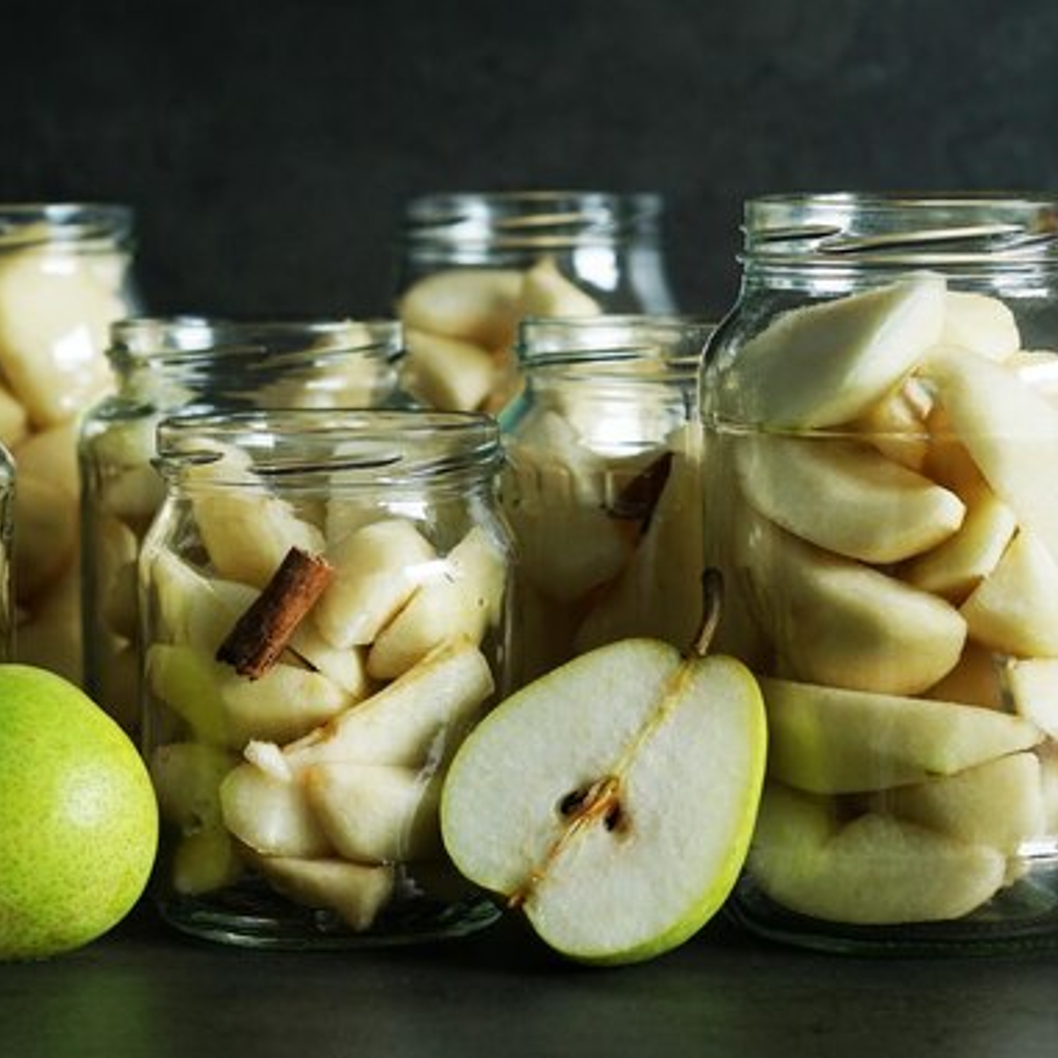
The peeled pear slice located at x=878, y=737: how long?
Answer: Roughly 59 mm.
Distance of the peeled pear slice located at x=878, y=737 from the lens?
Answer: About 879 mm.
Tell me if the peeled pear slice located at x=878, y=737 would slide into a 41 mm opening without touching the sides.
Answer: yes
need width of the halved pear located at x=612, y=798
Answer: Close to 65 mm.
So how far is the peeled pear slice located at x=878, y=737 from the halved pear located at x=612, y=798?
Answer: Roughly 60 mm in a straight line.
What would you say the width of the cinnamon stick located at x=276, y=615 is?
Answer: 11 mm or so.
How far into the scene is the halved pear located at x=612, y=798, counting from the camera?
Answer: The depth is 881 mm.
